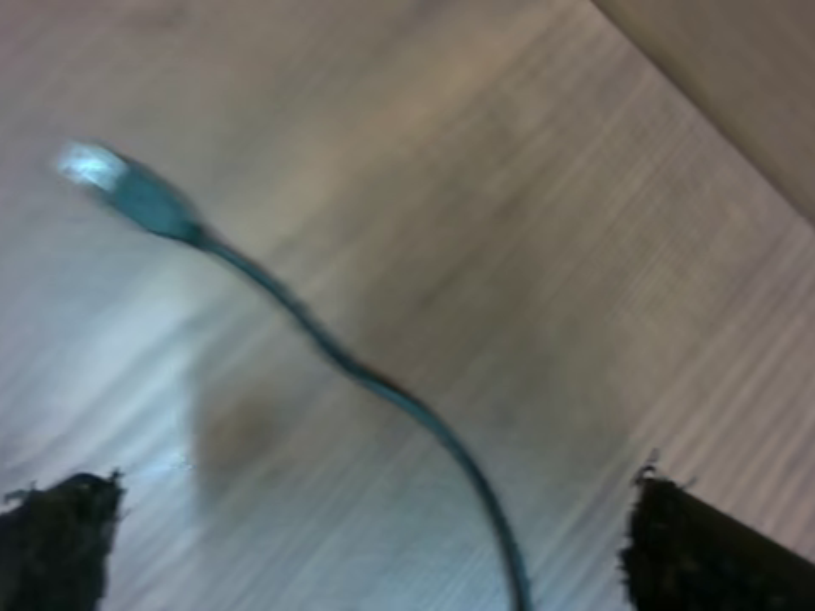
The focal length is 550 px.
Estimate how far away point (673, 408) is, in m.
0.210
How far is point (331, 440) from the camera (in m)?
0.190
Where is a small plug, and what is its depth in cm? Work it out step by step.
Pixel: (102, 170)
Edges: (67, 147), (207, 238)
Size in the image = sqrt((207 - 67)**2 + (238 - 147)**2) = 167 px
Real size ~ 5.4 cm
Distance from the camera = focal length * real size / size in the image = 550 * 5.4 / 167 = 17.8 cm
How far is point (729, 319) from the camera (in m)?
0.215
